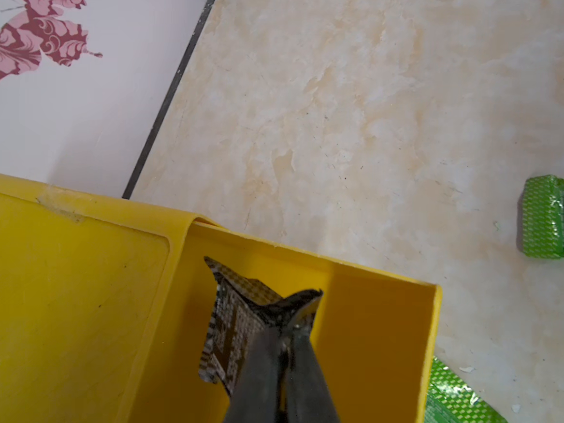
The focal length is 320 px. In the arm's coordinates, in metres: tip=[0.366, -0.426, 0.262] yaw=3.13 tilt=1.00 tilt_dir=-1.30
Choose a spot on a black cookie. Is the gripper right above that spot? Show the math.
Black cookie: pixel (230, 328)
Spot straight below the gripper: (383, 345)
Gap right in the image: about -0.013 m
Gap up in the image: about 0.005 m
Image right, in the arm's axes = (cos(yaw), sin(yaw)) = (cos(3.13), sin(3.13)) = (-1.000, 0.012)
Image up, in the arm's axes = (-sin(yaw), cos(yaw)) = (-0.012, -1.000)
Move = gap right * image right + gap up * image up = -0.013 * (-1.000, 0.012) + 0.005 * (-0.012, -1.000) = (0.013, -0.005) m
Goal = tip + move = (0.366, -0.426) + (0.013, -0.005) = (0.379, -0.431) m
Distance to move = sqrt(0.013^2 + (-0.005)^2) = 0.014 m
Lined up (within 0.02 m)? 0.014 < 0.02, so yes
